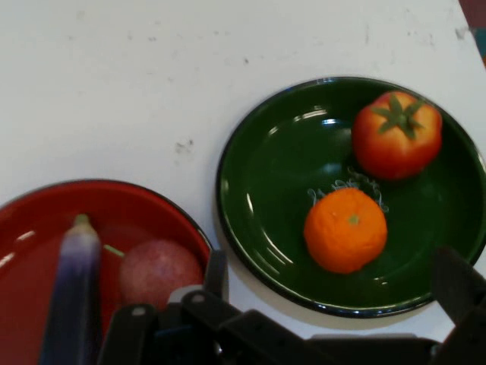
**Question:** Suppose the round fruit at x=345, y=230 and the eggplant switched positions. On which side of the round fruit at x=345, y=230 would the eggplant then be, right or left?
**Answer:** right

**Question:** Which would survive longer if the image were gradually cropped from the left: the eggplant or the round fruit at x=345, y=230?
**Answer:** the round fruit

